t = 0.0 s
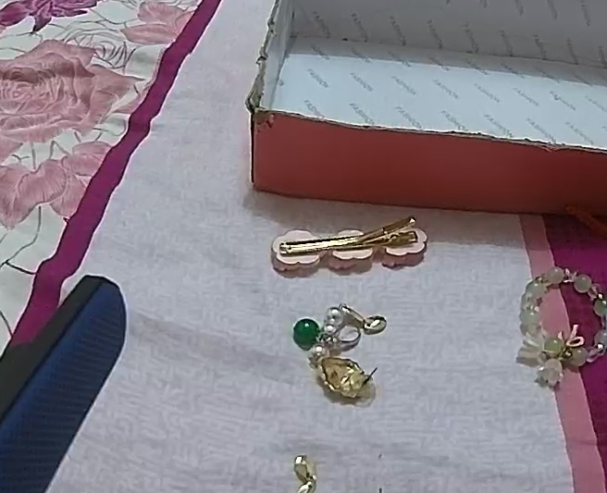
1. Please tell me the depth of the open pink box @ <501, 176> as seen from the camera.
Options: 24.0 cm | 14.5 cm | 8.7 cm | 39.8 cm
24.0 cm
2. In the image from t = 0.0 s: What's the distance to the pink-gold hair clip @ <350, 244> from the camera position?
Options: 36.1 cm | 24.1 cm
24.1 cm
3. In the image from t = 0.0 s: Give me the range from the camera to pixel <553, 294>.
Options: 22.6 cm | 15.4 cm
22.6 cm
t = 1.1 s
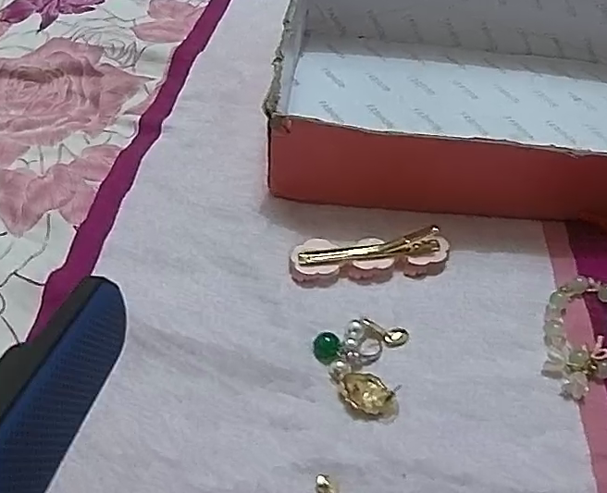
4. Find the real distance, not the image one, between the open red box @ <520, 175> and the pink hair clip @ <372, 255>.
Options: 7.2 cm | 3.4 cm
7.2 cm
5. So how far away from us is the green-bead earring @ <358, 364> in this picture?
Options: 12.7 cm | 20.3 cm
20.3 cm
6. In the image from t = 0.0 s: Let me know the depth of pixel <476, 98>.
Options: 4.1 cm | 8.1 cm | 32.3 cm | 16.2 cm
32.3 cm
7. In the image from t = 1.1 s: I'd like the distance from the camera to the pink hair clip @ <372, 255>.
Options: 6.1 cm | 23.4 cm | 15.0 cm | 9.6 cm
23.4 cm
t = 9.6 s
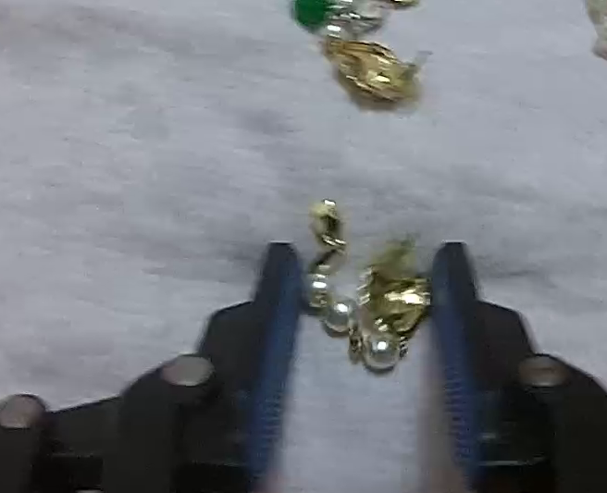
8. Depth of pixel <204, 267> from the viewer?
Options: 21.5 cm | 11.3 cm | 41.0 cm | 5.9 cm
11.3 cm
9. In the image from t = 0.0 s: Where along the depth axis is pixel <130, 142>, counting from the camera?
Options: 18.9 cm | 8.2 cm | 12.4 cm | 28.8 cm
28.8 cm
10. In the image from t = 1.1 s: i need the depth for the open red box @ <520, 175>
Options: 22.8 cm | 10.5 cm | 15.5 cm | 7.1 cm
22.8 cm
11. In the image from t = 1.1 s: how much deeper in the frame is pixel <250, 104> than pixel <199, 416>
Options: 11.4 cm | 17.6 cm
11.4 cm
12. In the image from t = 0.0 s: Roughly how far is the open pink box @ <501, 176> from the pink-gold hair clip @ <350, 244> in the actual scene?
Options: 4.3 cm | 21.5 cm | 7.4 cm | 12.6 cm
7.4 cm
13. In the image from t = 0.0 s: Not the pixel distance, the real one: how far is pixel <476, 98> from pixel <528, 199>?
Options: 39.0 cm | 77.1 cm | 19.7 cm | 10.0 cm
10.0 cm
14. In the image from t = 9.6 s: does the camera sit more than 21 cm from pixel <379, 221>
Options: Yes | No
No
